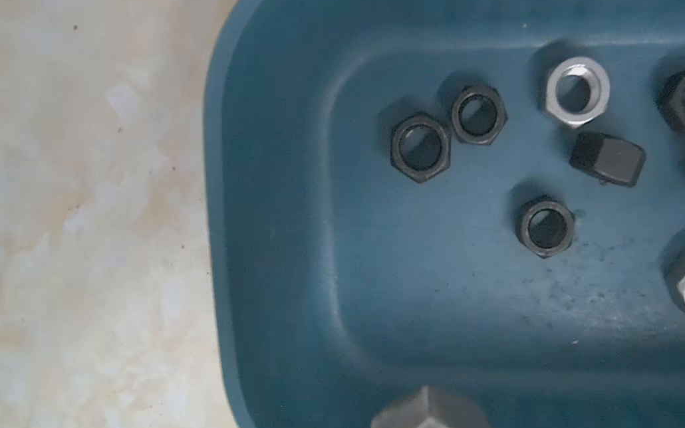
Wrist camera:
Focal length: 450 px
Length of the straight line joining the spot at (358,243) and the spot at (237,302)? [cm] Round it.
Around 6 cm.
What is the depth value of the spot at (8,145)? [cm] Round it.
Around 23 cm.
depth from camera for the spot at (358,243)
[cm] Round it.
Around 19 cm.
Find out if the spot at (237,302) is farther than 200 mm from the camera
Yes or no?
No.
